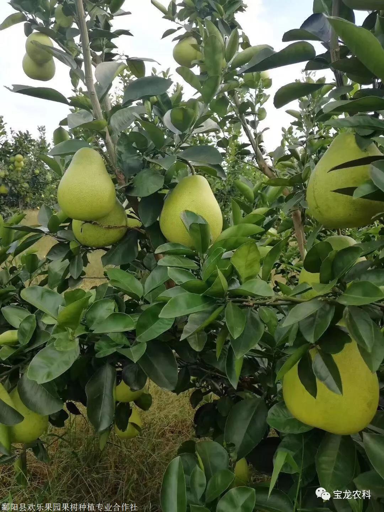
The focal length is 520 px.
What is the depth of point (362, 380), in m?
0.830
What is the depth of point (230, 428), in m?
0.995
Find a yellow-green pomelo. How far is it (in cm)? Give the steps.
Pixel: (332, 403)
Endpoints: (288, 408), (378, 384)
Apparent span = √((378 − 288)² + (408 − 384)²) = 93 px
True span ≈ 14.7 cm
Depth = focal length × true span ÷ apparent span = 520 × 14.7 ÷ 93 = 82.2 cm
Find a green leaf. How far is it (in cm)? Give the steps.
Pixel: (280, 58)
Endpoints: (238, 71), (314, 48)
Apparent span = √((314 − 238)² + (71 − 48)²) = 79 px
True span ≈ 13.3 cm
Depth = focal length × true span ÷ apparent span = 520 × 13.3 ÷ 79 = 87.5 cm
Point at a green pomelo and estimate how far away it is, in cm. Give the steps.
Pixel: (86, 187)
Endpoints: (86, 147), (86, 220)
Apparent span = 220 − 147 = 73 px
True span ≈ 14.2 cm
Depth = focal length × true span ÷ apparent span = 520 × 14.2 ÷ 73 = 101.2 cm
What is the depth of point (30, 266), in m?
1.217
